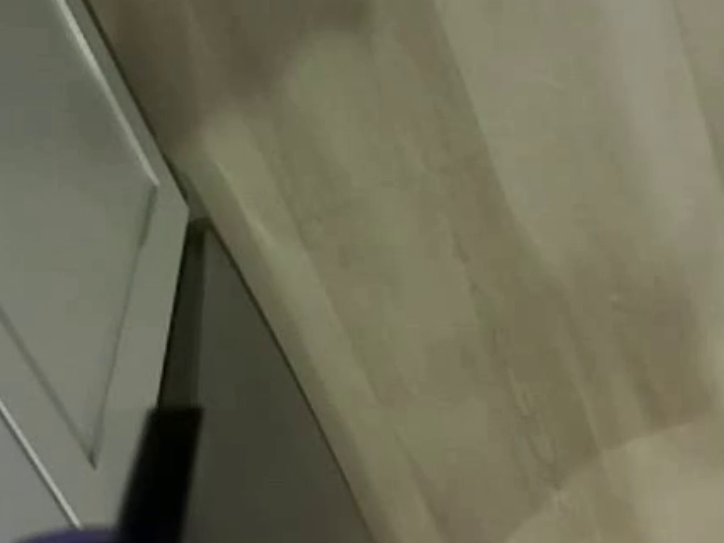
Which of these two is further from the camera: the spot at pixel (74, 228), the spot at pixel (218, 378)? the spot at pixel (218, 378)
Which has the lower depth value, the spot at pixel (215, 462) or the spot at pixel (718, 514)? the spot at pixel (215, 462)
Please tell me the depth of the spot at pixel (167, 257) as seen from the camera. 117.3 cm
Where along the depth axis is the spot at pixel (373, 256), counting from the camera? 144.2 cm
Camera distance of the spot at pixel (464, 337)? 149.4 cm
